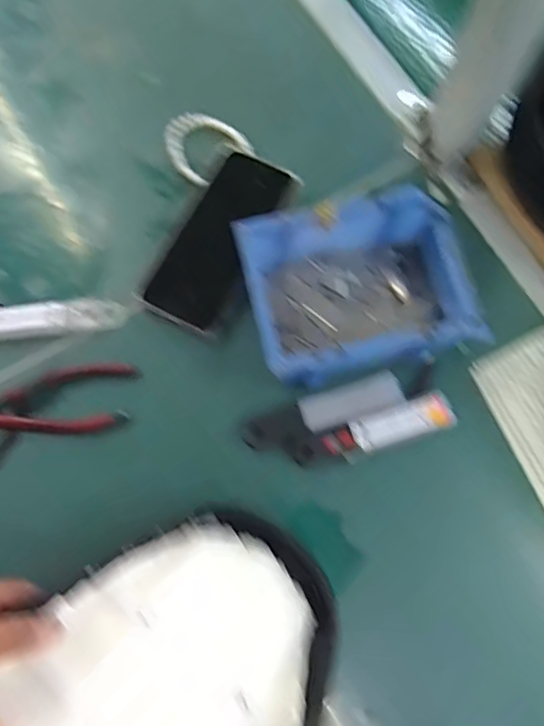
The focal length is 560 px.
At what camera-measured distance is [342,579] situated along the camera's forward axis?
16.60 inches

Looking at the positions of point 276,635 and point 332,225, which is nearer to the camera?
point 276,635

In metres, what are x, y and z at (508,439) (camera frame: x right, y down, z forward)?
(0.193, 0.062, 0.458)

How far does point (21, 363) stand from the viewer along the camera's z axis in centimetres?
46.7

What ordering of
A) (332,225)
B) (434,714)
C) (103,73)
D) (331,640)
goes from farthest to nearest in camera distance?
1. (103,73)
2. (434,714)
3. (332,225)
4. (331,640)

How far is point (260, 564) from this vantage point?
1.204 ft

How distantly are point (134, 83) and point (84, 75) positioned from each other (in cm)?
5.7

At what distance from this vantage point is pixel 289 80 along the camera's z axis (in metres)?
0.533

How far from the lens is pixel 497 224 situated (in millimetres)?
512

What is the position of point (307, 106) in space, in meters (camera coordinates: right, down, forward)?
(0.034, -0.246, 0.538)

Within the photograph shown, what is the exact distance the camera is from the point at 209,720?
330mm

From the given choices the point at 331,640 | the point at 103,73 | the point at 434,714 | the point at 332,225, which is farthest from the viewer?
the point at 103,73

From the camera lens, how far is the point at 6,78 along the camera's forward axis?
0.559 m

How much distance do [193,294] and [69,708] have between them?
0.304 m

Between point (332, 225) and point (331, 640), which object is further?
point (332, 225)

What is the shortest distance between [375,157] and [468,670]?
0.479 metres

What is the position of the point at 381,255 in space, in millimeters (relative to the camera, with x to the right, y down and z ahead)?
(95, -94, 489)

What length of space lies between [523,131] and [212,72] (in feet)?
0.930

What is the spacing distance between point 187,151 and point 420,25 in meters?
0.281

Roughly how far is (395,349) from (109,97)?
1.210 ft

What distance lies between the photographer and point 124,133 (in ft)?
1.738

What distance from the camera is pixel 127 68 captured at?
543 millimetres

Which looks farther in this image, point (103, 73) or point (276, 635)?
point (103, 73)
